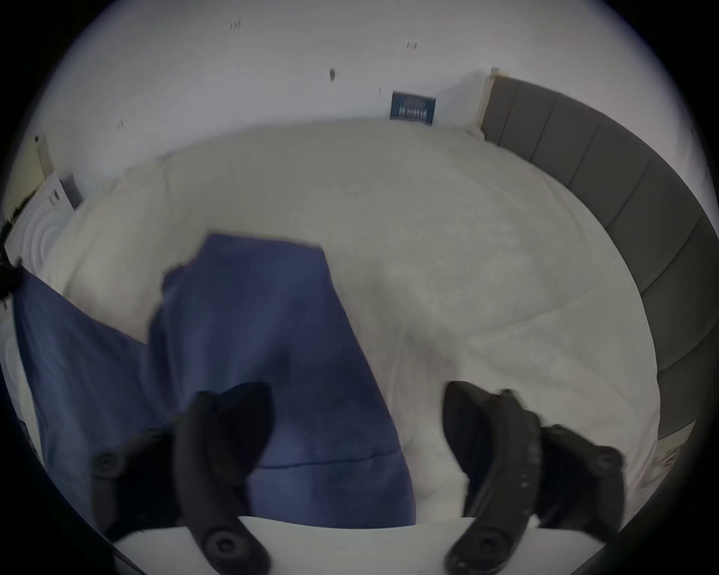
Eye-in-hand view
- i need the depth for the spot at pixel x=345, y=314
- around 157 mm
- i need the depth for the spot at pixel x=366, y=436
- around 110 mm
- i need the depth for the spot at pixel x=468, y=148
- around 436 mm
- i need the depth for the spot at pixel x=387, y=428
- around 115 mm
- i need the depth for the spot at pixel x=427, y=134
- around 488 mm
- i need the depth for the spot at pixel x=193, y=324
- around 131 mm
